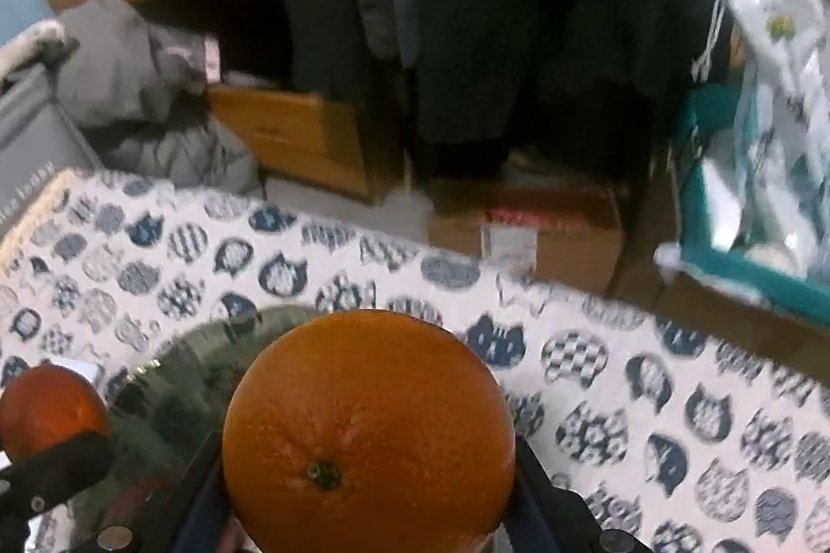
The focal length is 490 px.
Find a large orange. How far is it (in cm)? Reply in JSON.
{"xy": [366, 436], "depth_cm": 8.5}
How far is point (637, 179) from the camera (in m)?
0.564
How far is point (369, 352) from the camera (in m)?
0.095
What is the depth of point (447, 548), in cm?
8.7
